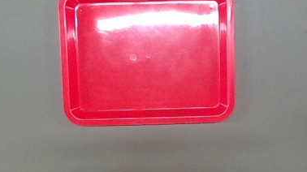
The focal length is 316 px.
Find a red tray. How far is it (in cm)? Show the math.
Position in the image: (145, 55)
Endpoints: (61, 57), (235, 53)
Apparent span = √((235 − 61)² + (57 − 53)²) = 174 px
Actual span ≈ 33.4 cm
Distance from the camera = focal length × actual span ÷ apparent span = 316 × 33.4 ÷ 174 = 60.7 cm
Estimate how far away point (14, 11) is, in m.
0.620
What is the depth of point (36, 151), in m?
0.644
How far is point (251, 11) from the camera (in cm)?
62.4
